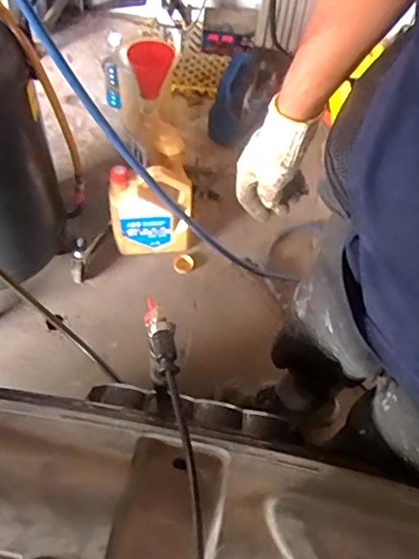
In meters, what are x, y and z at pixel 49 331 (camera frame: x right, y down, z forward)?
(-0.409, 0.132, 1.383)

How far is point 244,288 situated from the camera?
147.4cm

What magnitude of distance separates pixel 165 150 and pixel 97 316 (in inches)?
18.73

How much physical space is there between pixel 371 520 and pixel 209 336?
0.846 meters

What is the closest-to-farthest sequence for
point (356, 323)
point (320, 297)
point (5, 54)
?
point (356, 323), point (320, 297), point (5, 54)

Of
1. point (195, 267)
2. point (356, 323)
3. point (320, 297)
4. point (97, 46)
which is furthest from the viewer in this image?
point (97, 46)

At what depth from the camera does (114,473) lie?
55.8 cm

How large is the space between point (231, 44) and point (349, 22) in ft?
5.232

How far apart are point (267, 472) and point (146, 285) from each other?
92.8 centimetres

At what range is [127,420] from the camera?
61.0 centimetres

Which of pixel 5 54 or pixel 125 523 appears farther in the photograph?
pixel 5 54

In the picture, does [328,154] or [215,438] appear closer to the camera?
[328,154]

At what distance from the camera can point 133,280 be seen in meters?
1.465

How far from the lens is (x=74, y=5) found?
219.8 centimetres

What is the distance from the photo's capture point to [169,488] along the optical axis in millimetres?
587

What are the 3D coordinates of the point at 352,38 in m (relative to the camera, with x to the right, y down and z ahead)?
(0.128, -0.217, 0.492)

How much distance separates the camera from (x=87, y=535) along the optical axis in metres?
0.502

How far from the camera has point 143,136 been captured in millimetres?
1465

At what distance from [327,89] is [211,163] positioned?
4.372 feet

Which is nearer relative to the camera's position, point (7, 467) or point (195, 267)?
point (7, 467)

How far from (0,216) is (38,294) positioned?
11.89 inches

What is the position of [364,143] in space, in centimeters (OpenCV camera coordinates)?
(11.9, -10.5, 42.6)

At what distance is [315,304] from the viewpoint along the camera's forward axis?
71.0cm
